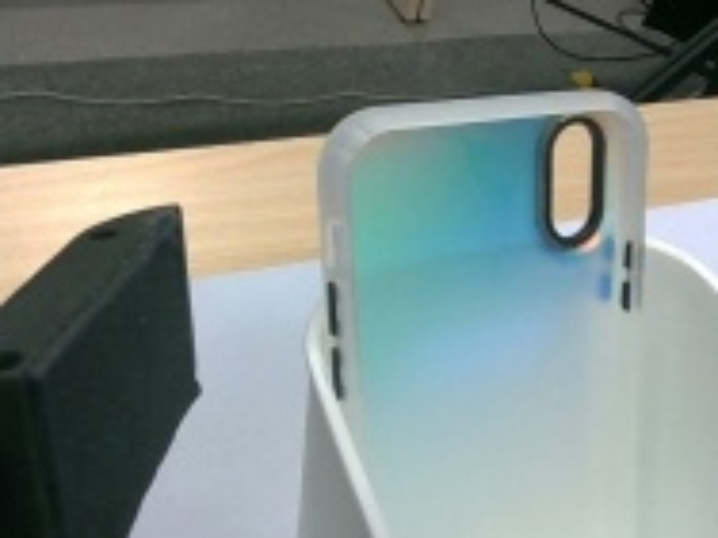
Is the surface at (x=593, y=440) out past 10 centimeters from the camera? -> Yes
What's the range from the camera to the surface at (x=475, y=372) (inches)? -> 7.4 inches
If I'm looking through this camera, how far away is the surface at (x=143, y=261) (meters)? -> 0.087 meters
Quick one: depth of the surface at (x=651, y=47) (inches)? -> 69.7 inches
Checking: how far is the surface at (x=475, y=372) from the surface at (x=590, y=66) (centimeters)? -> 164.8 centimeters
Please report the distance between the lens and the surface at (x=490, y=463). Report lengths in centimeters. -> 19.7 centimeters
